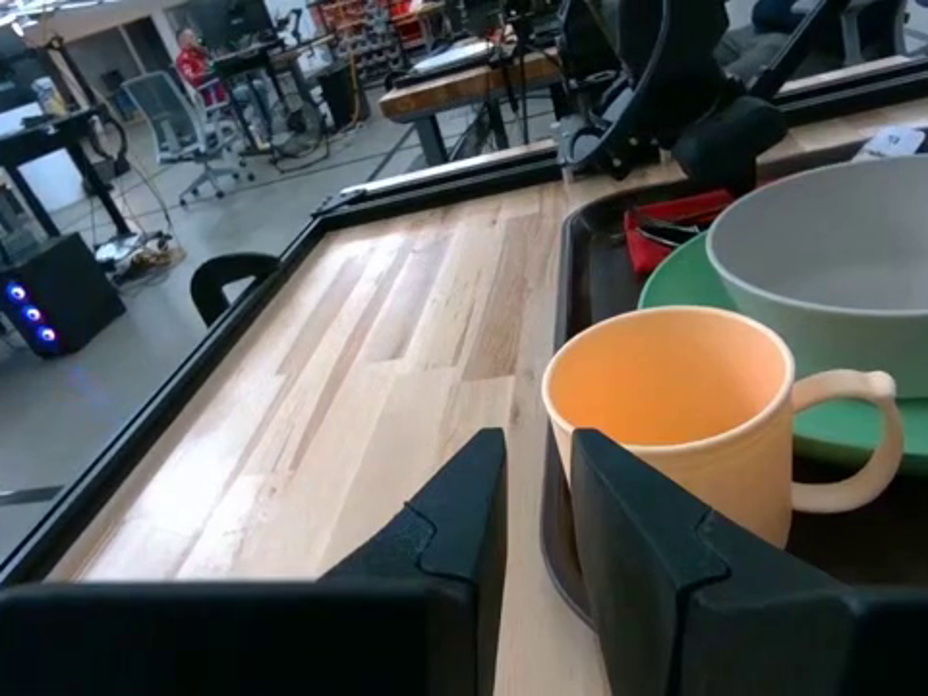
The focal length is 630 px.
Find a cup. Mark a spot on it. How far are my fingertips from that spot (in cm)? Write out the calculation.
Where the fingertips would meet: at (547, 463), depth ≈ 11.0 cm
Cup: at (671, 377), depth ≈ 25.3 cm
Forward = object depth - fingertip depth = 25.3 - 11.0 = 14.3 cm
Right of the fingertips ≈ 6.4 cm
Down from the fingertips ≈ -0.9 cm
Distance = sqrt(forward^2 + right^2 + down^2) = sqrt(14.3^2 + 6.4^2 + (-0.9)^2) = 15.7 cm
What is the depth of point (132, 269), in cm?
395.0
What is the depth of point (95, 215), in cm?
428.8
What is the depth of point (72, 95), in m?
3.764
